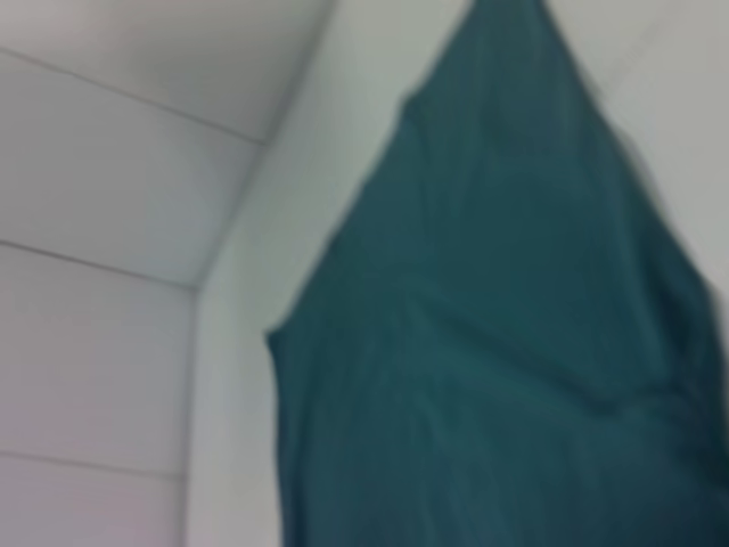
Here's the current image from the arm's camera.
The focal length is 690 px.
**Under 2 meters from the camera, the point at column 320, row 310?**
yes

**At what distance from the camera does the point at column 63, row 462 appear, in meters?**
Around 1.166 meters.

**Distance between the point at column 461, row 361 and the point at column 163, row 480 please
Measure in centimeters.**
Around 90.6 centimeters, point to point.

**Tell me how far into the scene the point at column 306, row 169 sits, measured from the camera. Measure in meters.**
Approximately 0.962 meters.

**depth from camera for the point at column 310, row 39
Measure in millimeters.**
It's about 1064 millimeters away.

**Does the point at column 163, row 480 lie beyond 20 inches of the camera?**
yes

